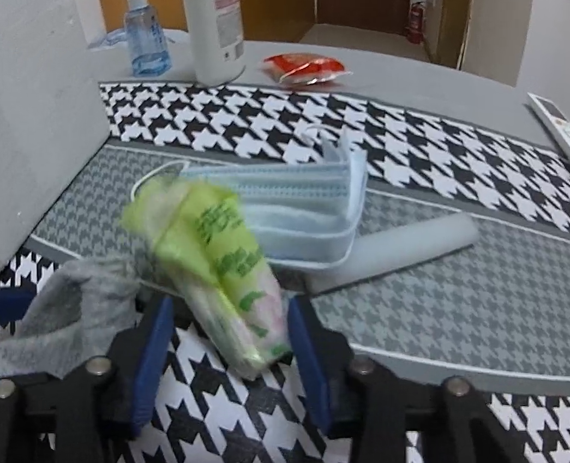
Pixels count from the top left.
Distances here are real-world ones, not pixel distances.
> dist the spot at pixel (235, 395) to the spot at pixel (246, 340)? Answer in a sentence.
The estimated distance from the spot at pixel (246, 340) to the spot at pixel (235, 395) is 2.6 centimetres.
> dist the spot at pixel (315, 209) to the spot at pixel (120, 239)? Answer in a sentence.
The estimated distance from the spot at pixel (120, 239) to the spot at pixel (315, 209) is 11.6 centimetres.
> dist the spot at pixel (241, 77) to the spot at pixel (273, 458)? Answer in a sentence.
The estimated distance from the spot at pixel (273, 458) to the spot at pixel (241, 77) is 34.1 centimetres.
> What's the camera depth reading for the spot at pixel (102, 339)? Answer in a sentence.
The scene depth at the spot at pixel (102, 339) is 10.8 centimetres.
> Tell me the distance from the viewpoint to the spot at pixel (241, 77). Answer in a sentence.
In camera coordinates, the spot at pixel (241, 77) has a depth of 33.1 centimetres.
